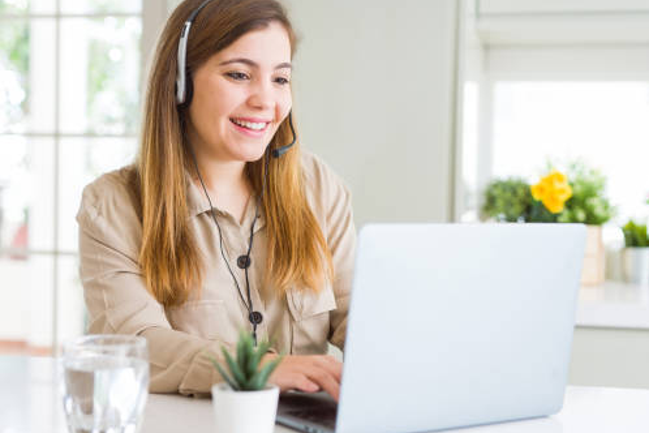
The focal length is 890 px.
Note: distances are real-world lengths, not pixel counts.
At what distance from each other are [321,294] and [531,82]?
176 cm

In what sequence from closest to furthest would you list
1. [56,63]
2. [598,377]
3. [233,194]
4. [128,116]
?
[233,194], [598,377], [56,63], [128,116]

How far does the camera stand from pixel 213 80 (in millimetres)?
1505

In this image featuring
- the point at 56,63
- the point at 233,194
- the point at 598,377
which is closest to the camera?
the point at 233,194

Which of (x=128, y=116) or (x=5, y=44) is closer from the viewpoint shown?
(x=128, y=116)

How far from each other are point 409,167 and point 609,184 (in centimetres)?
87

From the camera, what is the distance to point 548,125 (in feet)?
9.97

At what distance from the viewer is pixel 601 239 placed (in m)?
2.66

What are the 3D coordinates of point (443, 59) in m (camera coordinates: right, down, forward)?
(0.33, -0.43, 2.47)

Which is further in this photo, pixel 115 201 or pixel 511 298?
pixel 115 201

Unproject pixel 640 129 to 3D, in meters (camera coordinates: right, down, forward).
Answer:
(1.06, -0.29, 3.00)

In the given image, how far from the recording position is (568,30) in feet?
8.87

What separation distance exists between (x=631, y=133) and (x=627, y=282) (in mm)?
569

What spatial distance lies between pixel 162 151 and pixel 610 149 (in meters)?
1.93

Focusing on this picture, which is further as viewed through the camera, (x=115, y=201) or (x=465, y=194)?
(x=465, y=194)

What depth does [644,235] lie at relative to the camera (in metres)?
2.72

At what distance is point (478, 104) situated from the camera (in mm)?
2962

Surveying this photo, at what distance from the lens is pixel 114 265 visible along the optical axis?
1.40m

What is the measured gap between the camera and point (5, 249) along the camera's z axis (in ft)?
9.36

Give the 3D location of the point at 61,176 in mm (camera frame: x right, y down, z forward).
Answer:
(-865, -131, 2918)

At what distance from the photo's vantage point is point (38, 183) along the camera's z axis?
6106mm

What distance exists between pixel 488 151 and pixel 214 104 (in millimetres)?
1707

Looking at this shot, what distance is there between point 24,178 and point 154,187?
3.43m
